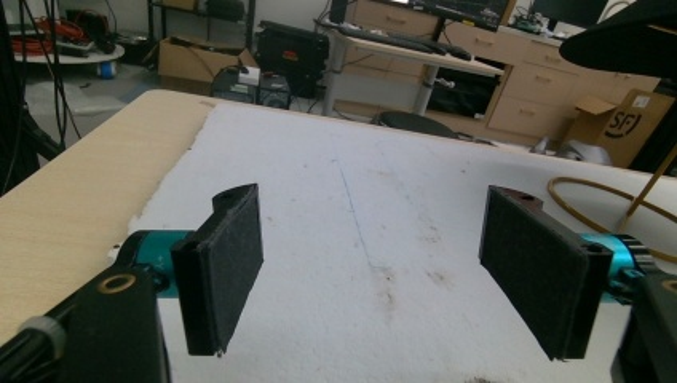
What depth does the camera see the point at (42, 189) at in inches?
About 9.3 inches from the camera.
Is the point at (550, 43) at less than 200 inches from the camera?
yes
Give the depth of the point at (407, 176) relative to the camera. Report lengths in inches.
That's 14.0 inches.
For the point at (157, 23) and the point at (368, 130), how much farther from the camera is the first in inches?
It's 84.2 inches farther away.
